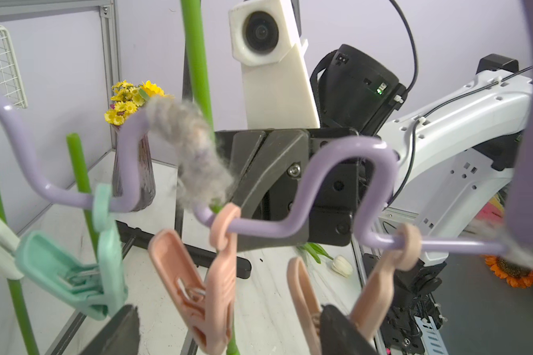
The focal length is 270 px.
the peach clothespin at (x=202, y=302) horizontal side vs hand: Left
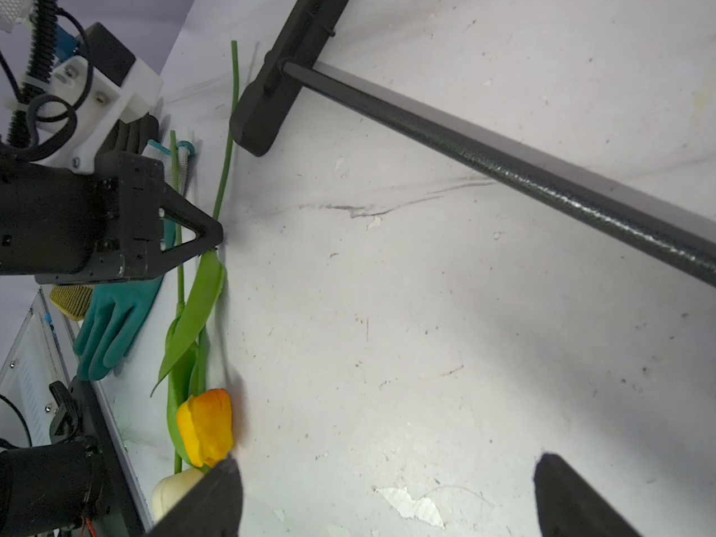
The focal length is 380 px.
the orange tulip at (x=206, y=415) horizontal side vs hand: Left
